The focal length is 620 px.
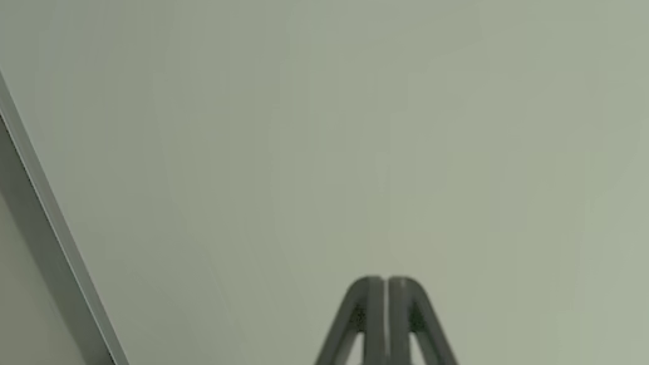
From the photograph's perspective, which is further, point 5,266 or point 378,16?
point 5,266

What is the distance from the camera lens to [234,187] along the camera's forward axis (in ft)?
2.292

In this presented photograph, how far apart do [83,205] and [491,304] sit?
0.495 metres

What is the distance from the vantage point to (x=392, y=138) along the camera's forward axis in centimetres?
65.5

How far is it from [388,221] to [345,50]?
0.188 m

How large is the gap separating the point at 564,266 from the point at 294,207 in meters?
0.317

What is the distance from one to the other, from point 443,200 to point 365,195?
0.086m

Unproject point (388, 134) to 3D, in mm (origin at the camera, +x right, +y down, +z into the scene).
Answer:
(69, -48, 655)

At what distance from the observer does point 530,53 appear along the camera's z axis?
597 millimetres

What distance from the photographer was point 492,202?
2.186ft

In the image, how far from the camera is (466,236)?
2.256ft

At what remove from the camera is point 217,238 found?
0.728m

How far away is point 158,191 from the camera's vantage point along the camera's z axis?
0.710 metres

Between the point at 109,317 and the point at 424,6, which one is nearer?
the point at 424,6

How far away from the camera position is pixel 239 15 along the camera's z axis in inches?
24.69

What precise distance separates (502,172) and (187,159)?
0.340 metres

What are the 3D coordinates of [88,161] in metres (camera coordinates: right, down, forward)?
(-0.258, -0.021, 0.705)

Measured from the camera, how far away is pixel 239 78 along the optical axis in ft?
2.131

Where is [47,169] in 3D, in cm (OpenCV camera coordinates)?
(-30.9, -1.2, 71.6)

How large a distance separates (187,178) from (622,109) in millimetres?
457
